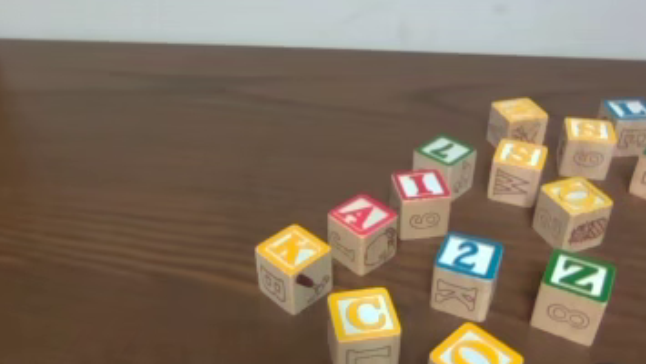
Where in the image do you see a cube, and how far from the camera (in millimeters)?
(364, 233), 323 millimeters

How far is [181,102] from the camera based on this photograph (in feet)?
1.729

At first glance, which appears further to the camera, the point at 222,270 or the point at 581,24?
the point at 581,24

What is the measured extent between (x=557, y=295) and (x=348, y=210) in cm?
11.7

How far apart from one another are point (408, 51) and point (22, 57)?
0.418 m

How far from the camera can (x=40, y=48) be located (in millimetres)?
652

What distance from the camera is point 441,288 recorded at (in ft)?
1.005

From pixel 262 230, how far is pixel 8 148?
0.807ft

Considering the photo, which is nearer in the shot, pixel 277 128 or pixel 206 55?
pixel 277 128

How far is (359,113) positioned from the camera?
49.6 cm

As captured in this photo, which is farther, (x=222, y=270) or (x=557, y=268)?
(x=222, y=270)

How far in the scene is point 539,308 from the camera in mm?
297

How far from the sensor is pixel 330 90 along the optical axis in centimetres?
53.7

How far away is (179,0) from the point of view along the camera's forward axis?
0.616 meters

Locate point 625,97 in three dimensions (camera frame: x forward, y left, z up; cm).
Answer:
(50.8, -25.1, 7.1)

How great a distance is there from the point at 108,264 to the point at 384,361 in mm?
179

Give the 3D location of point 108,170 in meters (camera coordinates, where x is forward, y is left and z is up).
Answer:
(0.438, 0.163, 0.009)

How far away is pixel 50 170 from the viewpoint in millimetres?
440
